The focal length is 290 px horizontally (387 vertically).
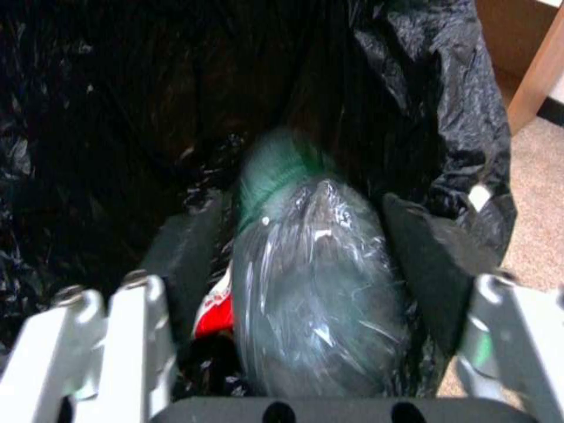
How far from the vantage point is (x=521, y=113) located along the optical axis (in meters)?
0.82

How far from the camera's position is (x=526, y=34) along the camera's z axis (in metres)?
0.71

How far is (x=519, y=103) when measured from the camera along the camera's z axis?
765 millimetres

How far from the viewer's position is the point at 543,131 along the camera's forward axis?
899mm

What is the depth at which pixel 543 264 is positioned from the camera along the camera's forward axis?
58.3 cm

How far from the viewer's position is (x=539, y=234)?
633mm

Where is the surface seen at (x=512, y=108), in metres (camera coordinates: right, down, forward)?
(0.592, -0.203, 0.739)

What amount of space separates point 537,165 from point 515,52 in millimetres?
239

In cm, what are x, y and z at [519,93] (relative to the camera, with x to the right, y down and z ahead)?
(60.1, -23.0, 72.9)

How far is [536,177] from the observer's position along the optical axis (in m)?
0.75

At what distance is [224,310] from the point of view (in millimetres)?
224
